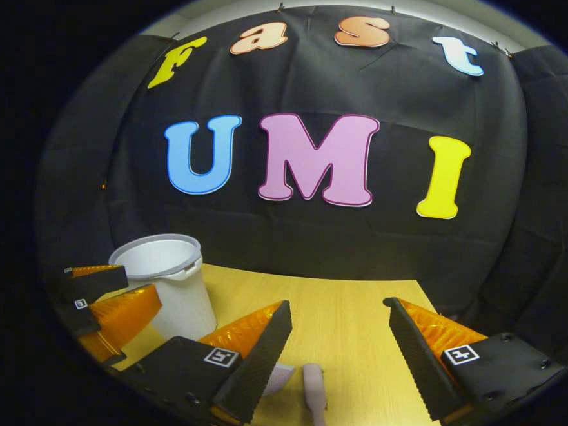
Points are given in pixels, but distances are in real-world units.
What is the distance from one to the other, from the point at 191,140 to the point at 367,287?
673 millimetres

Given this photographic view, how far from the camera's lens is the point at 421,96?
13.55 inches

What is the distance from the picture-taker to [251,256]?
586 mm

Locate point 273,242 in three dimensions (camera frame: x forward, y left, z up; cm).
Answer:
(55.6, 3.0, -9.0)

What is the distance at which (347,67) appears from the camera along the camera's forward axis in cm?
36.5

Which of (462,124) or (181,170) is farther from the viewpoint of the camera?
(181,170)

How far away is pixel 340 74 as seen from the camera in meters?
0.376

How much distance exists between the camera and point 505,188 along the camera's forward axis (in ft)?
1.119

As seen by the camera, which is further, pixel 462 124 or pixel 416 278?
pixel 416 278

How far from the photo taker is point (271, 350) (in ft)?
0.298

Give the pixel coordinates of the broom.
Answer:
[315, 396]

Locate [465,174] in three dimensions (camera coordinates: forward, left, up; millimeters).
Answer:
(376, -463, 125)

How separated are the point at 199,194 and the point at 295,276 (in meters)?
0.384

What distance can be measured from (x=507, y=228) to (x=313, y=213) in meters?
0.658

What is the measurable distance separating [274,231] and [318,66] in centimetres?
49.8

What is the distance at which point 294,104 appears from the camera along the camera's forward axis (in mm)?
426

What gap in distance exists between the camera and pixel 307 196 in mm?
492
